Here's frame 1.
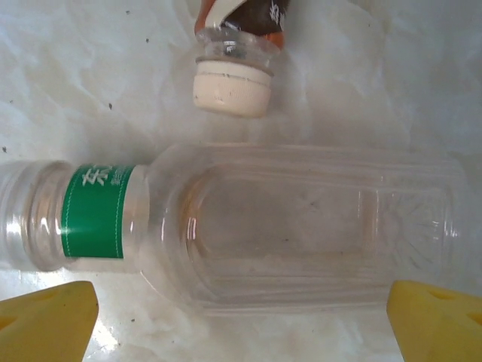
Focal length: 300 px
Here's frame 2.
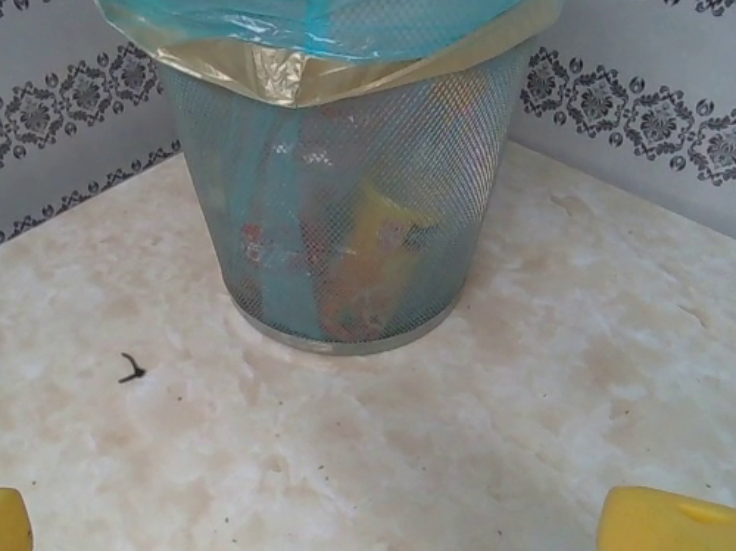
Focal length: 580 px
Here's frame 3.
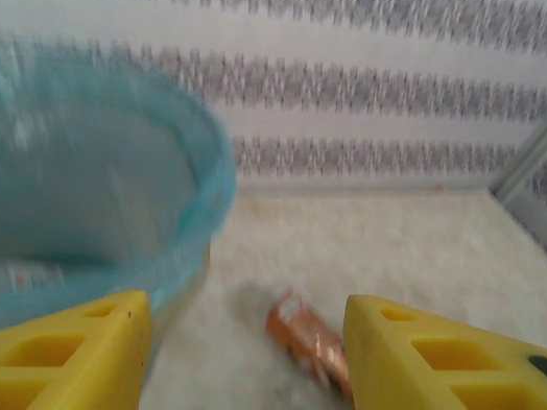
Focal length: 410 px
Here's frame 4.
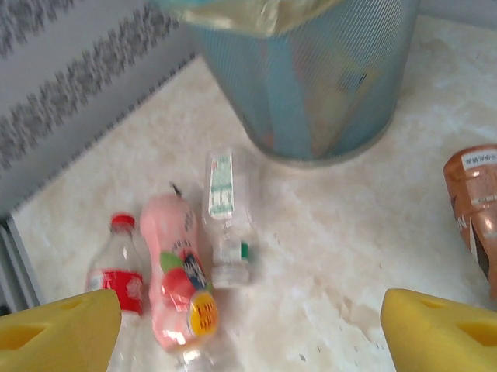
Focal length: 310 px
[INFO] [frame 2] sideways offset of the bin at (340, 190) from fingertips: right: 1.7 centimeters
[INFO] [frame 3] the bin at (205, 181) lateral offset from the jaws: left: 2.8 centimeters
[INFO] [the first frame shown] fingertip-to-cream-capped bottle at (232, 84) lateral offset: left: 0.4 centimeters
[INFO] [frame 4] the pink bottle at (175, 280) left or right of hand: left
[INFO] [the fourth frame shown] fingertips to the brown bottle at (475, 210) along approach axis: 16.4 centimeters
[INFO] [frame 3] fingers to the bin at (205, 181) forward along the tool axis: 17.1 centimeters
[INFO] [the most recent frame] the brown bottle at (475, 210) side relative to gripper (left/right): right
